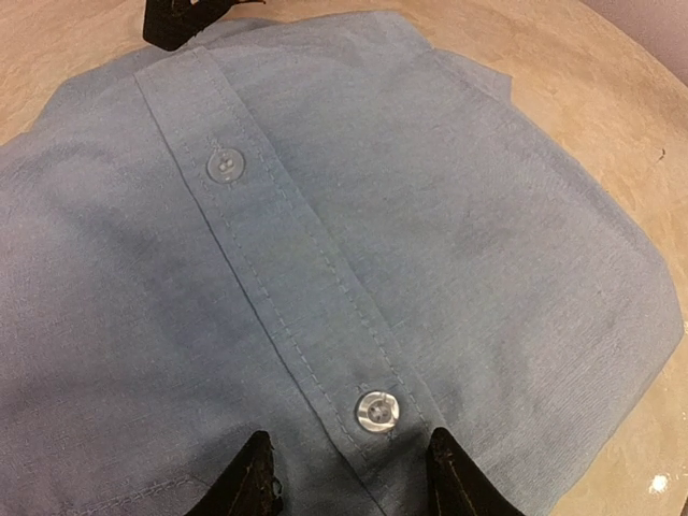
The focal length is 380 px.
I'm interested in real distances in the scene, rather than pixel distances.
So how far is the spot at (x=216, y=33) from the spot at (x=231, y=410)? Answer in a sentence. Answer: The distance from the spot at (x=216, y=33) to the spot at (x=231, y=410) is 18.9 centimeters.
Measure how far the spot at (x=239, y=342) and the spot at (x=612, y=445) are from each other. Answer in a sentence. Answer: Going straight from the spot at (x=239, y=342) to the spot at (x=612, y=445) covers 15.5 centimeters.
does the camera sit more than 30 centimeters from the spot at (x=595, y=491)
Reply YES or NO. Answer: NO.
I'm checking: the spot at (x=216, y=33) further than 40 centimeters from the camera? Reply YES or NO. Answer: NO.
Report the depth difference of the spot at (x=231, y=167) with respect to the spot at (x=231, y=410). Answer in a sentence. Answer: The difference in camera distance, the spot at (x=231, y=167) minus the spot at (x=231, y=410), is 3.4 centimeters.
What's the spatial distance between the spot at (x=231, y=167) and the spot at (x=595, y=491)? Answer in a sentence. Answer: From the spot at (x=231, y=167) to the spot at (x=595, y=491) it is 19.4 centimeters.
